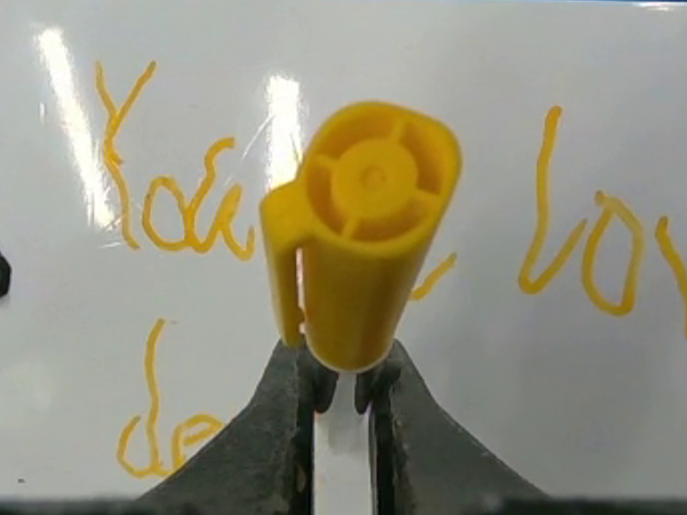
How far do you reckon pixel x=643, y=233 is from pixel x=499, y=109 in cm? Leave out the unit. 4.4
distance from camera to pixel x=571, y=413 in cm? Leave out the unit. 19.4
Pixel x=241, y=295 — depth in cm? Leave out the unit. 21.4
Could you estimate how far pixel x=23, y=133 is from the camera in cm? Leave out the unit. 22.4
How far is pixel x=327, y=443 to pixel x=571, y=413 in cm? Leave out the unit. 6.7
